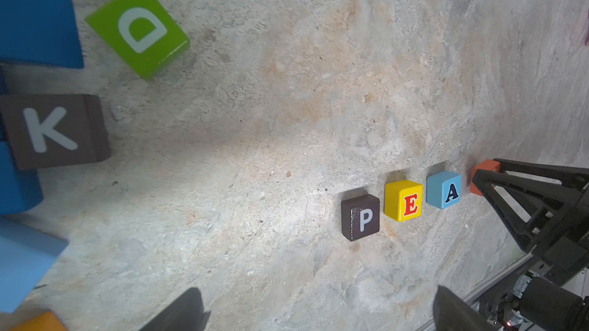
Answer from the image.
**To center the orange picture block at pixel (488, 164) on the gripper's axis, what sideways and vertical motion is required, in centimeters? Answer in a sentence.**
The sideways and vertical offset from the gripper's axis to the orange picture block at pixel (488, 164) is 19.2 cm to the right and 4.1 cm down.

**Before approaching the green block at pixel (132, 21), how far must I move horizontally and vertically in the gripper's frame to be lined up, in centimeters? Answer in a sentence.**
In the gripper's frame, pointing the fingers straight at the green block at pixel (132, 21) calls for a shift of 8.5 cm to the left and 9.1 cm up.

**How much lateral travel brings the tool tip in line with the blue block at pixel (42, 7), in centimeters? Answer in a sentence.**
For the fingers to line up with the blue block at pixel (42, 7), the hand should shift 11.6 cm to the left.

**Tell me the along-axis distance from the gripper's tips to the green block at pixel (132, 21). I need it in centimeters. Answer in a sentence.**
The approach depth from the fingertips to the green block at pixel (132, 21) is about 6.1 cm.

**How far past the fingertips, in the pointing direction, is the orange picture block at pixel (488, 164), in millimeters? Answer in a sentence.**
The forward distance from the fingertips along the approach axis to the orange picture block at pixel (488, 164) is 179 mm.

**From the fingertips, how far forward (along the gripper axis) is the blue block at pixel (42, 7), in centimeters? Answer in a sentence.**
Looking down the gripper's axis, the fingertips are behind the blue block at pixel (42, 7) by 5.4 cm.

